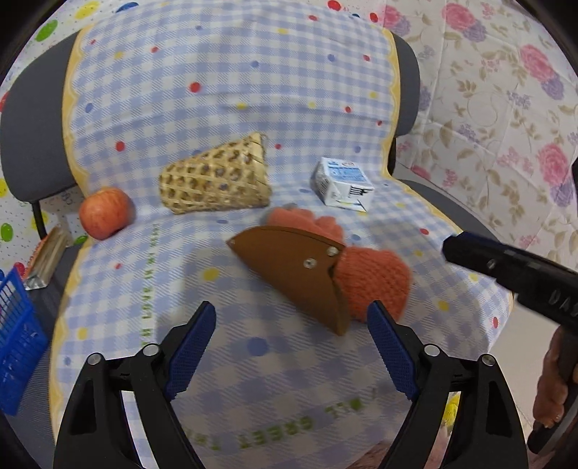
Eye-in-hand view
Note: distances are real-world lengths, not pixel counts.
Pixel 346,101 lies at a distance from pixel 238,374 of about 0.403 m.
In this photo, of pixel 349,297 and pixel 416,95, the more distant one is pixel 416,95.
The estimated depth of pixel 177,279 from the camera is 0.185 m.
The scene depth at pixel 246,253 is 0.199 m.
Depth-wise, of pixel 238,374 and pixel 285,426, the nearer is pixel 285,426.
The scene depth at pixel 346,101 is 0.316 m.
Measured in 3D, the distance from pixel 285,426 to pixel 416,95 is 0.574 m.
